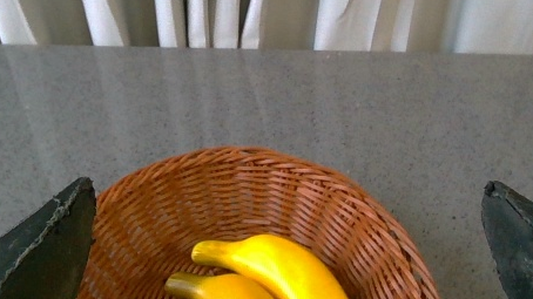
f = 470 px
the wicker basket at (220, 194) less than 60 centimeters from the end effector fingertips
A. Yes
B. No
A
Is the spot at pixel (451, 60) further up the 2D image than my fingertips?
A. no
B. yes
B
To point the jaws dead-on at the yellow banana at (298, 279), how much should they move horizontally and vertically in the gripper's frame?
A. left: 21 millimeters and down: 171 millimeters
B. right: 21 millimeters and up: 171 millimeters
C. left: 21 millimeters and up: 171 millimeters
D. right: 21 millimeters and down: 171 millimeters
D
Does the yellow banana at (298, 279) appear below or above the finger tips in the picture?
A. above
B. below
B
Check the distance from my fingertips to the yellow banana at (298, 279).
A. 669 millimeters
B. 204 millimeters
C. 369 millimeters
B
